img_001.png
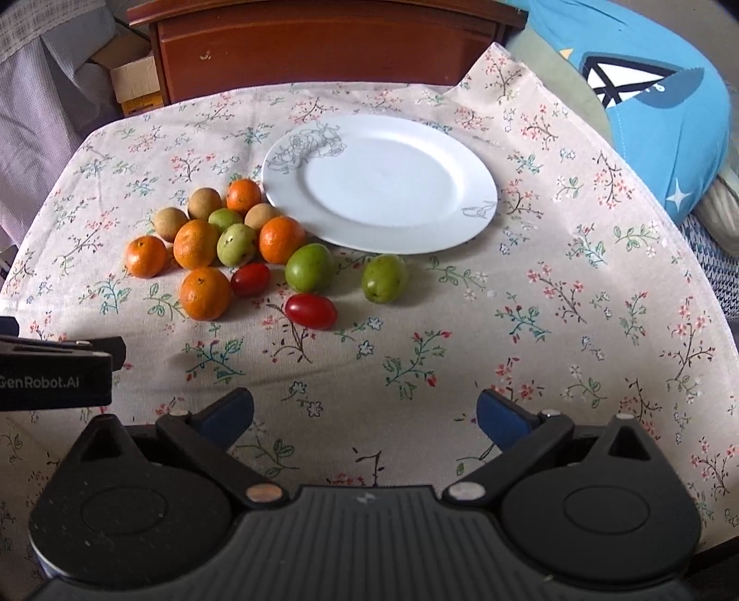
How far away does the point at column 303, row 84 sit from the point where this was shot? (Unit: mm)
372 millimeters

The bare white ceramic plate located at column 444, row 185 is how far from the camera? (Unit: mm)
292 millimeters

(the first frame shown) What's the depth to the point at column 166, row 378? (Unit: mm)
180 millimeters

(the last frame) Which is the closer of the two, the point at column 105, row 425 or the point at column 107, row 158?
the point at column 105, row 425

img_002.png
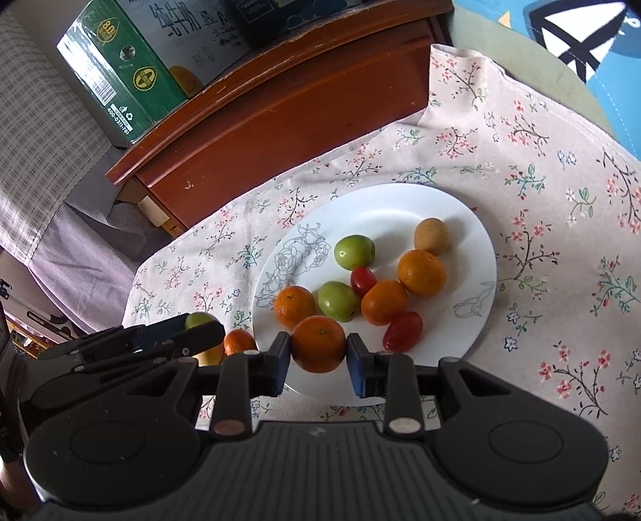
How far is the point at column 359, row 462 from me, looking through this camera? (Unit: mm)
47 millimeters

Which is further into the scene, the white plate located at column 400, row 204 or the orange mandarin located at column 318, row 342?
the white plate

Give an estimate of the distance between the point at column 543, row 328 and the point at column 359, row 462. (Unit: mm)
175 millimeters

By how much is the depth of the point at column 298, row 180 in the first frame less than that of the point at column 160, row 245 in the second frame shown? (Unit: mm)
349 millimeters

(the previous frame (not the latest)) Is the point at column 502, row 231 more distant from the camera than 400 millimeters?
no

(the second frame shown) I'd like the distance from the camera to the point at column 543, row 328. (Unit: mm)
151 millimeters

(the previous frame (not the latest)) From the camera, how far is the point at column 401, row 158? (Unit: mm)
310 millimeters

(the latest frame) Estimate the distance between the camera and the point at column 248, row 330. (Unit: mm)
276 millimeters

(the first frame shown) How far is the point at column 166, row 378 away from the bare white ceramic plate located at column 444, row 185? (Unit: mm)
270 millimeters

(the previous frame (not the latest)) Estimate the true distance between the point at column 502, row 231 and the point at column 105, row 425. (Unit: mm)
288 millimeters

